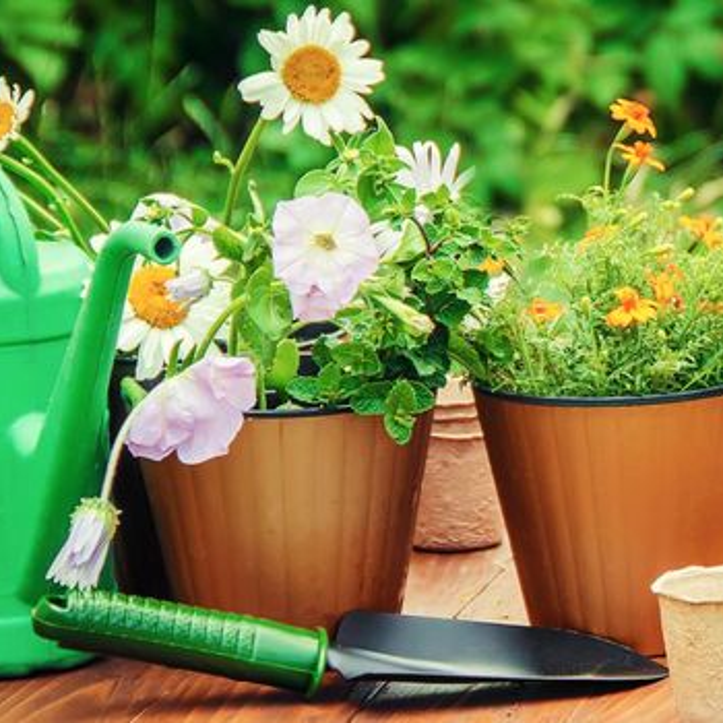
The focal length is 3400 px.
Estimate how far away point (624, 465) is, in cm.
164.8
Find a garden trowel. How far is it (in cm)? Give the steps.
Location: (341, 653)
Endpoints: (32, 622), (664, 672)
Apparent span = √((664 − 32)² + (672 − 622)²) = 634 px
Actual span ≈ 30.5 cm
Distance = focal length × actual span ÷ apparent span = 3400 × 30.5 ÷ 634 = 163.6 cm
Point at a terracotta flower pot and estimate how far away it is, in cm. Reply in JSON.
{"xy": [624, 496], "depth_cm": 165.7}
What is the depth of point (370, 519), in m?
1.682
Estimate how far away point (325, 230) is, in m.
1.589
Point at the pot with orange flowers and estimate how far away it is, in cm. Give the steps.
Location: (639, 391)
Endpoints: (577, 626), (647, 110)
Apparent span = √((647 − 577)² + (626 − 110)²) = 521 px
Actual span ≈ 25.6 cm
Distance = focal length × actual span ÷ apparent span = 3400 × 25.6 ÷ 521 = 167.1 cm
